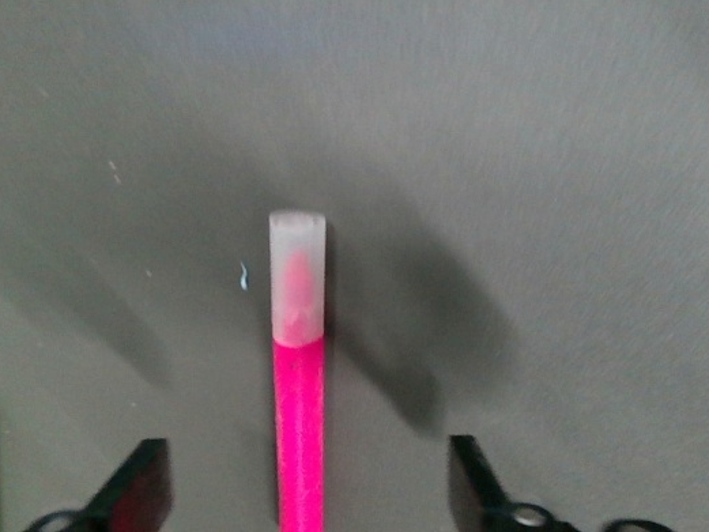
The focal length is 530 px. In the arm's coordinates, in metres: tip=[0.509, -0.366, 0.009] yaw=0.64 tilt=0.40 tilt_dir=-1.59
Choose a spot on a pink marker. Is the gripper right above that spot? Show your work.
Pink marker: pixel (295, 230)
Going straight down, the gripper lands at: (316, 464)
Error right in the picture ≈ -0.004 m
Error up in the picture ≈ 0.077 m
Picture right, in the arm's axes = (cos(yaw), sin(yaw)) = (cos(0.64), sin(0.64)) = (0.802, 0.597)
Picture up, in the arm's axes = (-sin(yaw), cos(yaw)) = (-0.597, 0.802)
Move = error right × picture right + error up × picture up = -0.004 × (0.802, 0.597) + 0.077 × (-0.597, 0.802) = (-0.049, 0.059) m
New position = tip + move = (0.509, -0.366) + (-0.049, 0.059) = (0.460, -0.307) m
Distance to move = √((-0.049)² + 0.059²) = 0.077 m
Lined up (within 0.02 m)? 0.077 ≥ 0.02, so no
